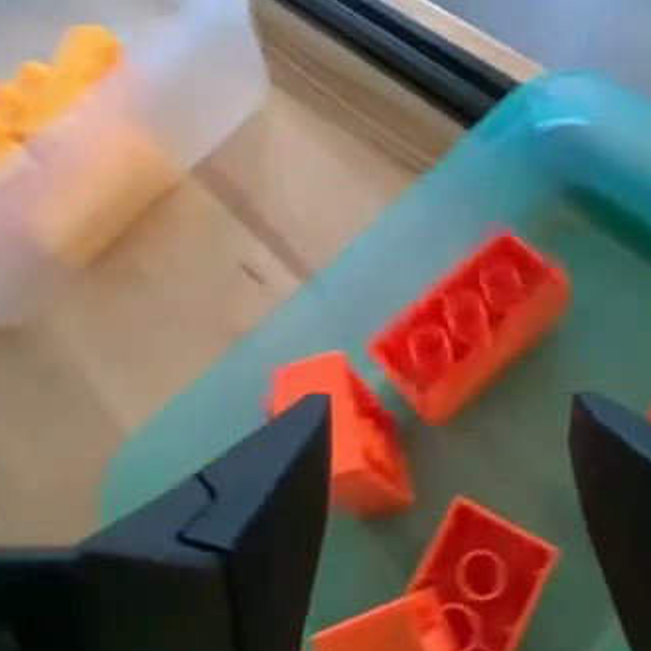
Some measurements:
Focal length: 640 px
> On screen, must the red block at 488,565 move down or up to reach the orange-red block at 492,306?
up
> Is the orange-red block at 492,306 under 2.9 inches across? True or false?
True.
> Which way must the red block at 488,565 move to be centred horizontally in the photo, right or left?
left
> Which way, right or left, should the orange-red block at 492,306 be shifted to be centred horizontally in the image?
left
